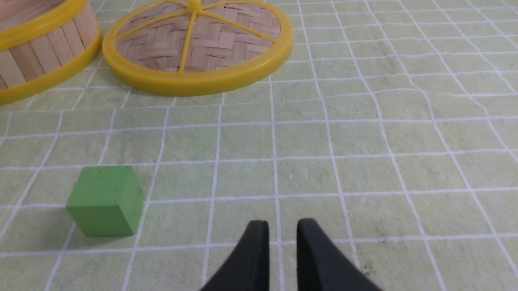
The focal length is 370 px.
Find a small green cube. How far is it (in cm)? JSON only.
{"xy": [105, 200], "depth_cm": 23.1}
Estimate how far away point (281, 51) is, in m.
0.40
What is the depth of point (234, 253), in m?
0.09
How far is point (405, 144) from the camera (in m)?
0.31
